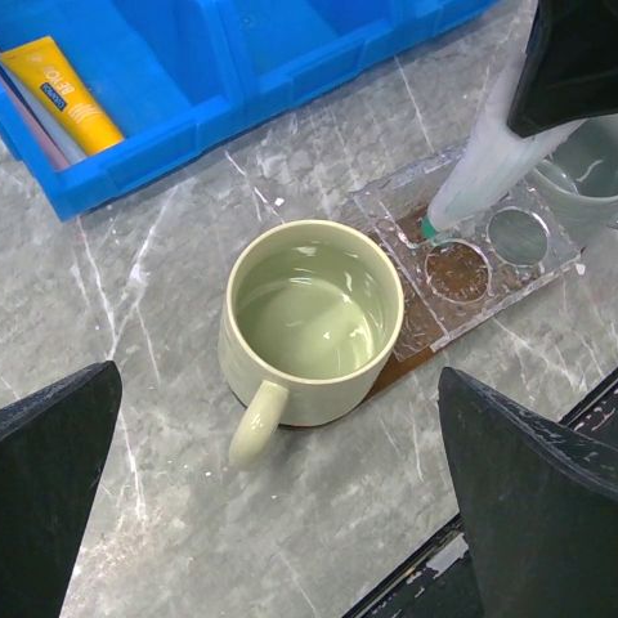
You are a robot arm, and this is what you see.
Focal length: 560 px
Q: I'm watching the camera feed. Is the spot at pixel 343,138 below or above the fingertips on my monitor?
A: above
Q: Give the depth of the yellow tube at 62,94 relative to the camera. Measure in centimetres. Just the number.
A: 41.7
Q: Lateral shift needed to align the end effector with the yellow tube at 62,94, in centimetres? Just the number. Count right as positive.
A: -17.6
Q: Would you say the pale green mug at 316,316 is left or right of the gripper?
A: right
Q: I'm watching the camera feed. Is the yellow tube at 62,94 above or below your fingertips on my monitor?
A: above
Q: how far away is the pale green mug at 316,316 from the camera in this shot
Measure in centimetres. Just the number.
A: 36.3
